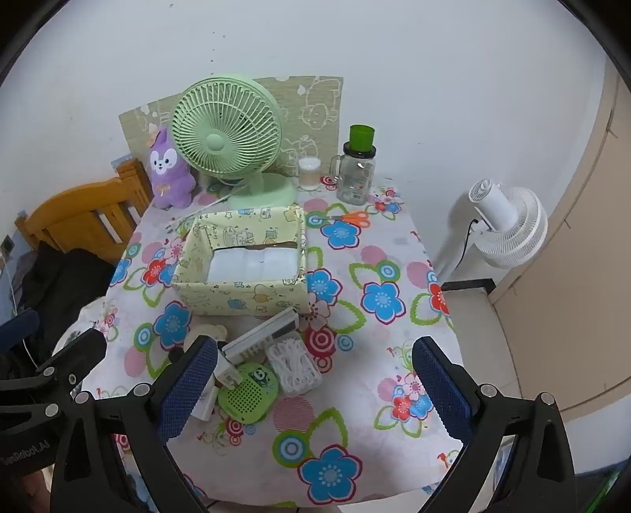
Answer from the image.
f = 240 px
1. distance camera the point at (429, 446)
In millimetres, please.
253 millimetres
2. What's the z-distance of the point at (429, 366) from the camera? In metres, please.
0.090 metres
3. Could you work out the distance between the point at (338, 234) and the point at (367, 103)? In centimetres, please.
34.3 centimetres
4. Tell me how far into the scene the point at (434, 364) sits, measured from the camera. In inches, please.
3.4 inches
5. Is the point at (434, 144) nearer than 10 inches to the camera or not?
no
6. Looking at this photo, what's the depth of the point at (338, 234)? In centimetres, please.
49.8 centimetres
